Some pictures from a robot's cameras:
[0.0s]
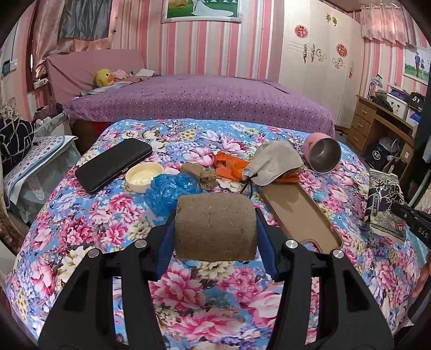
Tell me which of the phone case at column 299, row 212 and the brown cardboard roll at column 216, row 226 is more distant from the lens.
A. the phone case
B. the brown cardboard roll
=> A.
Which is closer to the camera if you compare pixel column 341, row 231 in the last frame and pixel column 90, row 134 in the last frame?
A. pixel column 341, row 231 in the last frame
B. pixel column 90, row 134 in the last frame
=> A.
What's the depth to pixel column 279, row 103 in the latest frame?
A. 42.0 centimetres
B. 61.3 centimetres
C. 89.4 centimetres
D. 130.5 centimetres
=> C.
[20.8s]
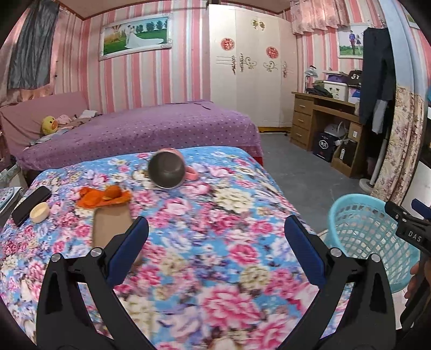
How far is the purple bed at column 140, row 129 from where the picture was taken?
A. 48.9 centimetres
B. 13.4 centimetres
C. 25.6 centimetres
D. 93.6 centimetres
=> D.
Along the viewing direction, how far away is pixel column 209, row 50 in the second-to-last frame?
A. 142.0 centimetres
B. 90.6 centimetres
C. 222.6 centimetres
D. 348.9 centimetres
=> C.
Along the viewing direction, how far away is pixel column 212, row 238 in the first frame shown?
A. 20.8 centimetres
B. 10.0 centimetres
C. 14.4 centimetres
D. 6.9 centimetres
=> B.
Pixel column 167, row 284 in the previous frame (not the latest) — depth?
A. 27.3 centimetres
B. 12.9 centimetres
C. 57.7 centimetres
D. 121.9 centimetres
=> B.
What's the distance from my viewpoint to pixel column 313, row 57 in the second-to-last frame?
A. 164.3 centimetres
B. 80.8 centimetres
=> A.
